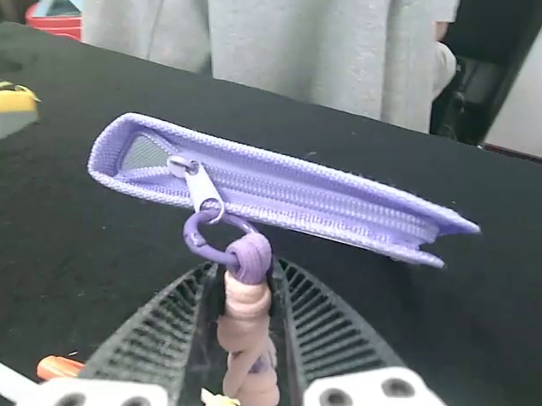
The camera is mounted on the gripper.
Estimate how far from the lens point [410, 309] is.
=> 0.271 m
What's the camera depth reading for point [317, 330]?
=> 0.100 m
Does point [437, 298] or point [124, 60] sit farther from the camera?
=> point [124, 60]
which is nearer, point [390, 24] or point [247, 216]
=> point [247, 216]
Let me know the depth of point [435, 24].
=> 0.589 m
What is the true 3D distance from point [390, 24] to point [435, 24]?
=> 0.065 m
